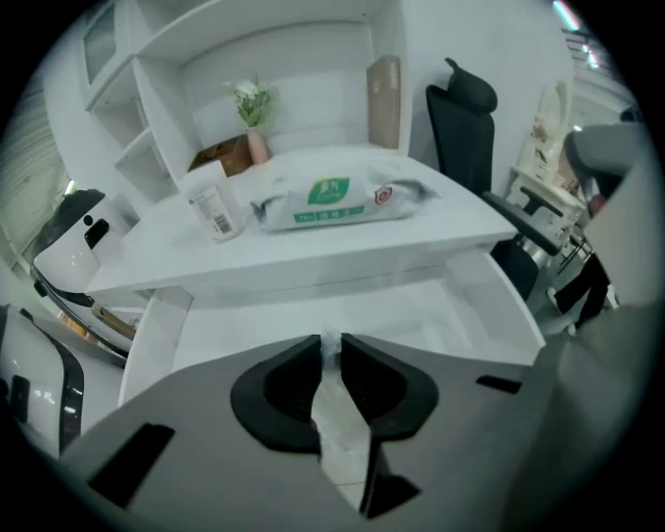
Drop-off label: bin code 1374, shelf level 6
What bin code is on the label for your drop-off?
The bin code is 1374.
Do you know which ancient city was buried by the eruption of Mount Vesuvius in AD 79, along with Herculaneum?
Pompeii was buried by that eruption.
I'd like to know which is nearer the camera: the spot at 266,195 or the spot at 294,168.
spot at 266,195
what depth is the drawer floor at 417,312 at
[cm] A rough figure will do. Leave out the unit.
22
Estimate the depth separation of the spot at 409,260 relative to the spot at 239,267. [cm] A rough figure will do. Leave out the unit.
11
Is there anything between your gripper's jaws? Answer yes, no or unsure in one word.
Unsure
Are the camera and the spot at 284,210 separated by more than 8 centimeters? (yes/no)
yes
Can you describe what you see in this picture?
A white desk with an open, empty-looking drawer holds a pack of wipes, a white container, a brown box and a vase of flowers, with a black office chair to the right.
